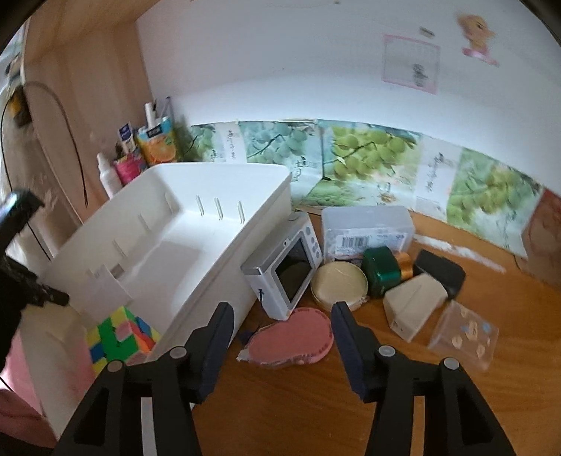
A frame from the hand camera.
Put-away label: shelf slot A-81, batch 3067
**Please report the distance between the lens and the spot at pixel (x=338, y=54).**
Around 23.8cm.

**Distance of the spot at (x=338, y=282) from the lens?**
Estimated at 19.9cm.

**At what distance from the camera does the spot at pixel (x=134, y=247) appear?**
It's 29.9cm away.

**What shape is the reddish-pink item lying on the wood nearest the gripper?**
Roughly oval

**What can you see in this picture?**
White bin, gripper fingers, assorted small items, wooden table, leafy-patterned panels

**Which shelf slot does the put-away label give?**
The label gives shelf slot A-81.

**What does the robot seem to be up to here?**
Probably picking or sorting small items by a bin

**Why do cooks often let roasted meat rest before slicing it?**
So it keeps more of its juices

